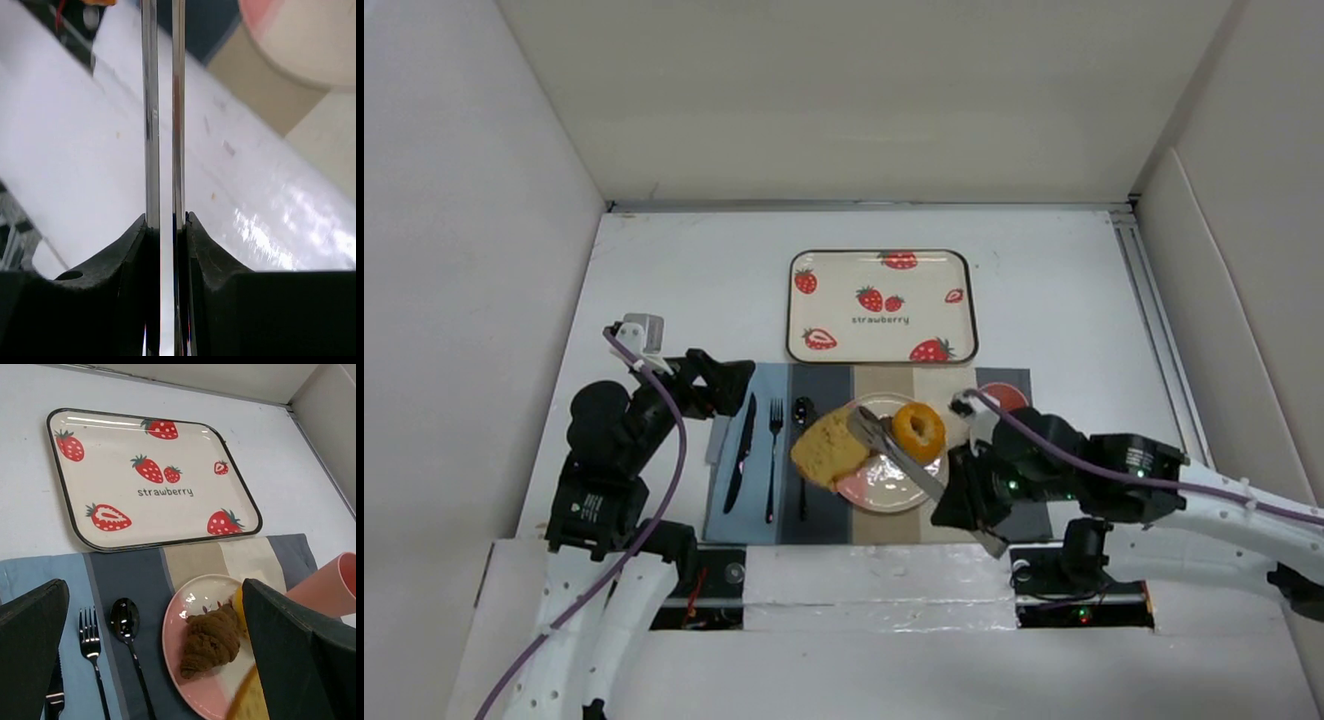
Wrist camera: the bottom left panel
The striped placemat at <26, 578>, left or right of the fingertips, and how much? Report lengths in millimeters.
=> 158 millimeters to the left
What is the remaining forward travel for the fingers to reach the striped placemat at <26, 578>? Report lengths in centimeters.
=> 12.6 centimeters
